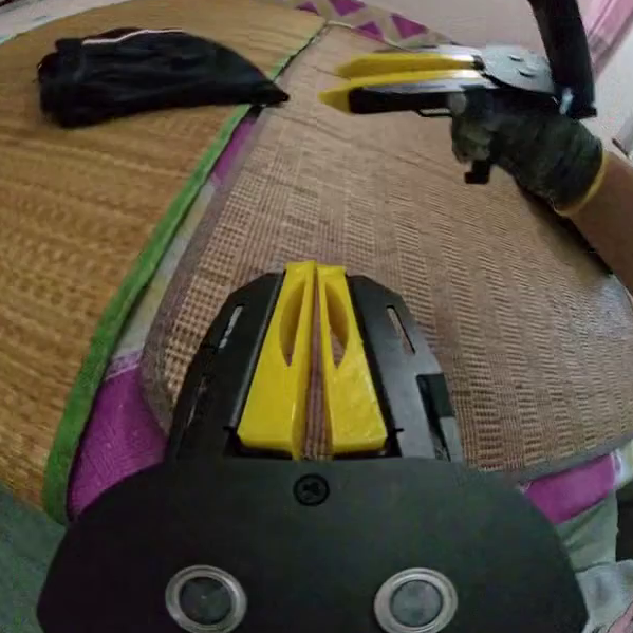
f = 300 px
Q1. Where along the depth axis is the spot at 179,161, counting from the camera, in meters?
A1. approximately 0.271m

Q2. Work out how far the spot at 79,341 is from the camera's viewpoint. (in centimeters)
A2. approximately 17.1cm

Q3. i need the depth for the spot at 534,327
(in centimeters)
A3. approximately 33.0cm

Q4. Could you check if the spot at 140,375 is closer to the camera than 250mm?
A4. yes

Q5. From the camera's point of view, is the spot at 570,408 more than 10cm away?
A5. yes

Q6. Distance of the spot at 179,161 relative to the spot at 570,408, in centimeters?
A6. approximately 54.9cm

